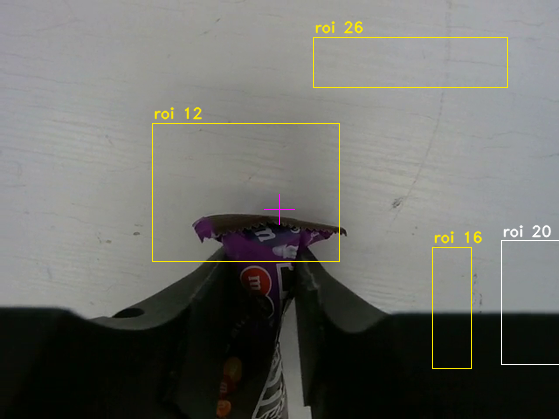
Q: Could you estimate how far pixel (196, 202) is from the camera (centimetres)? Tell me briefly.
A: Pixel (196, 202) lies at roughly 16.0 cm from the camera.
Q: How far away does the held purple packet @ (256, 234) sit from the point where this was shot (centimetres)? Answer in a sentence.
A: As far as I can tell, the held purple packet @ (256, 234) is 12.5 cm from the camera.
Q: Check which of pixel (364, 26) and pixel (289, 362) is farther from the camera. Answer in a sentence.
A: Comparing pixel (289, 362) and pixel (364, 26), the more distant object is pixel (289, 362).
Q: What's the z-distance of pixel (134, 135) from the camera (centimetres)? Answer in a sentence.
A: From the viewpoint of this photo, pixel (134, 135) is 15.7 cm away.
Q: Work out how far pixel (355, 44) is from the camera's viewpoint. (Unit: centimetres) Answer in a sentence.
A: Seen from the camera, pixel (355, 44) lies at a depth of 14.4 cm.
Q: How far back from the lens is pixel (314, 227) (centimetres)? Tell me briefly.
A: In camera coordinates, pixel (314, 227) has a depth of 14.2 cm.
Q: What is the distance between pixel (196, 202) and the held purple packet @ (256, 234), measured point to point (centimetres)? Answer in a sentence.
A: The 3D distance between pixel (196, 202) and the held purple packet @ (256, 234) comes to 4.7 cm.
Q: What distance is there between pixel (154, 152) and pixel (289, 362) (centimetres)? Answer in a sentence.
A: A string stretched from pixel (154, 152) to pixel (289, 362) would measure 12.0 cm.
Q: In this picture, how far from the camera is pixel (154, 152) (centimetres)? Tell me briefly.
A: Pixel (154, 152) appears at a camera distance of 15.7 cm.
